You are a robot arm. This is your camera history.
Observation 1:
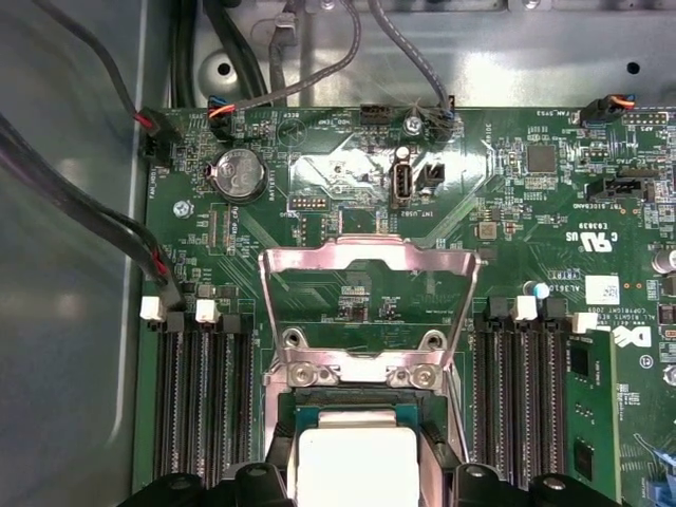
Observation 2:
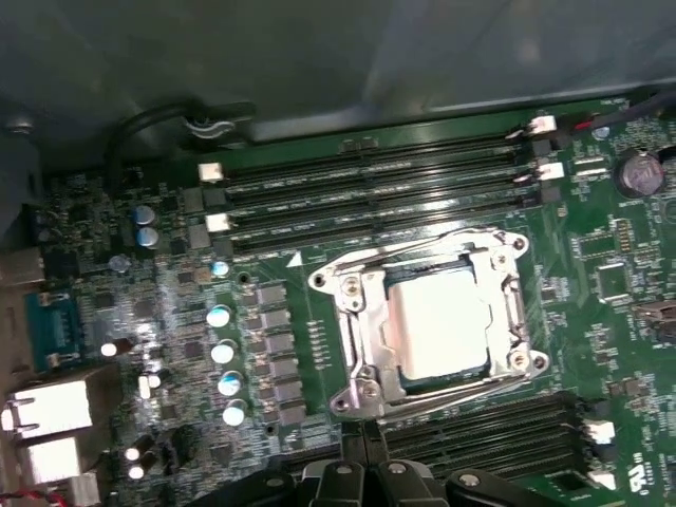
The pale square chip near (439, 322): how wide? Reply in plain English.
The pale square chip near (439, 322) is approximately 4.5 centimetres in width.
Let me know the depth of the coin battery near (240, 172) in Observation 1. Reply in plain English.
The estimated depth of the coin battery near (240, 172) in Observation 1 from the camera is 16.8 centimetres.
